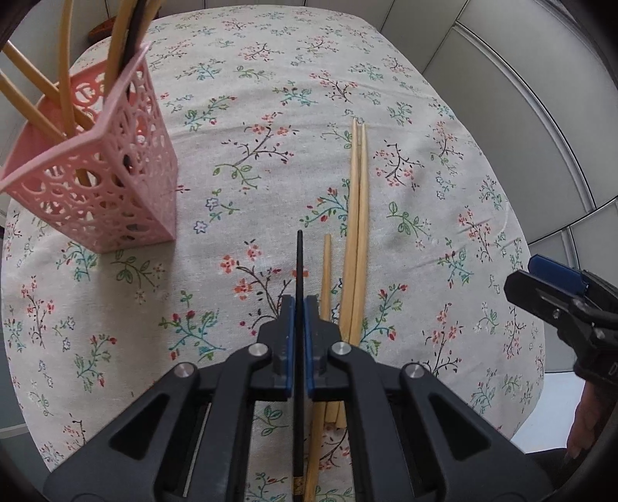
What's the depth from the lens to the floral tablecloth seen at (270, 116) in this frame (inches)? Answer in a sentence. The floral tablecloth seen at (270, 116) has a depth from the camera of 7 inches.
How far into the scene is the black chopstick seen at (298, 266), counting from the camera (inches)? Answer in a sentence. Along the camera's viewing axis, the black chopstick seen at (298, 266) is 5 inches out.
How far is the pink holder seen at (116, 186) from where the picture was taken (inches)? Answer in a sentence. In this image, the depth of the pink holder seen at (116, 186) is roughly 3 inches.
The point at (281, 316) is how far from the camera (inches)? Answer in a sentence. The depth of the point at (281, 316) is 4 inches.
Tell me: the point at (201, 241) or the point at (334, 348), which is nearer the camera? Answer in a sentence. Checking the point at (201, 241) against the point at (334, 348), the one with less depth is the point at (334, 348).
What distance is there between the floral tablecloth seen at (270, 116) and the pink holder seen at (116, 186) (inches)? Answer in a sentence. The distance of the floral tablecloth seen at (270, 116) from the pink holder seen at (116, 186) is about 6 inches.
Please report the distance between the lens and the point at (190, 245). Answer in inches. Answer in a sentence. Seen from the camera, the point at (190, 245) lies at a depth of 6 inches.
